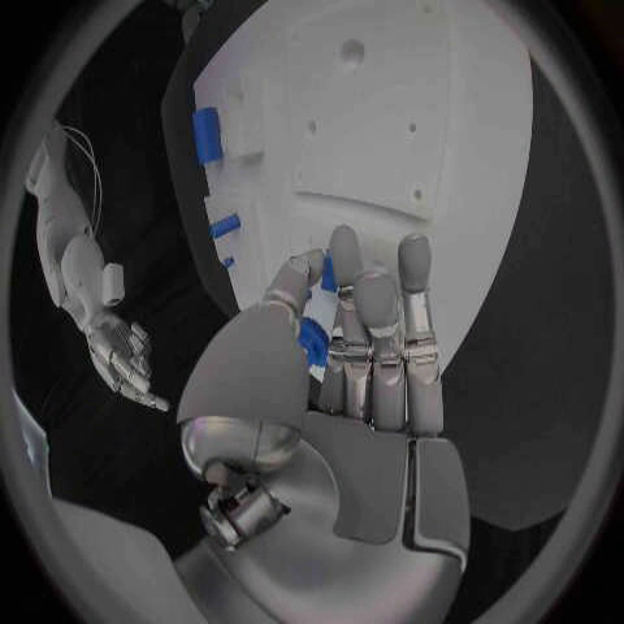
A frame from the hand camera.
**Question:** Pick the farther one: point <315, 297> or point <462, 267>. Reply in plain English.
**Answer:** I think point <315, 297>.

